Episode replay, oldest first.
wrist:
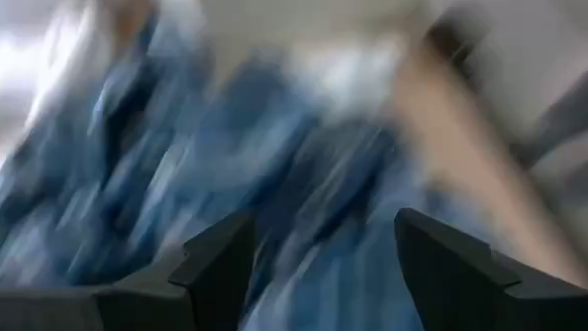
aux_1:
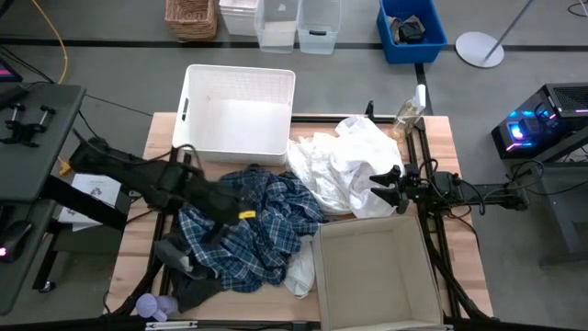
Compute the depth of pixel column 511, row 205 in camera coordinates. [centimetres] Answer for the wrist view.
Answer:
33.8 centimetres
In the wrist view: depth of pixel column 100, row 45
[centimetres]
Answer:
29.5 centimetres
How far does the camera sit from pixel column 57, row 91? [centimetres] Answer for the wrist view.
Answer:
27.9 centimetres
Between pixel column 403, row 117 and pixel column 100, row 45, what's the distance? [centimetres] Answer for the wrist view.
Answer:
30.1 centimetres
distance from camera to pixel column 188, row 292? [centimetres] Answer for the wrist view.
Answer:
5.8 centimetres
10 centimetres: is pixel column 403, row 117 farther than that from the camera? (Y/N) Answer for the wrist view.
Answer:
Y
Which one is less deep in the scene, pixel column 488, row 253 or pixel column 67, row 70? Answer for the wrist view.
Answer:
pixel column 488, row 253
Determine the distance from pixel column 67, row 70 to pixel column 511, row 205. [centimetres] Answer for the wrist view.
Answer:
44.3 centimetres
